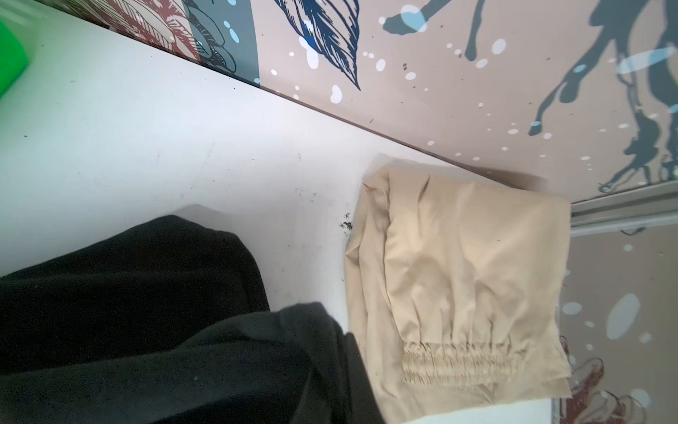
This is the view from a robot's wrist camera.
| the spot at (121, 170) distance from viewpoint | 28.1 centimetres |
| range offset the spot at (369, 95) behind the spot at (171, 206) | 4.3 centimetres |
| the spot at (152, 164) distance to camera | 29.0 centimetres |
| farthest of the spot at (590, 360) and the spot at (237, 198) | The spot at (590, 360) |
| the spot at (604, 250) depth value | 37.5 centimetres |
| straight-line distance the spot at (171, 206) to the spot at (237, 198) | 7.4 centimetres |
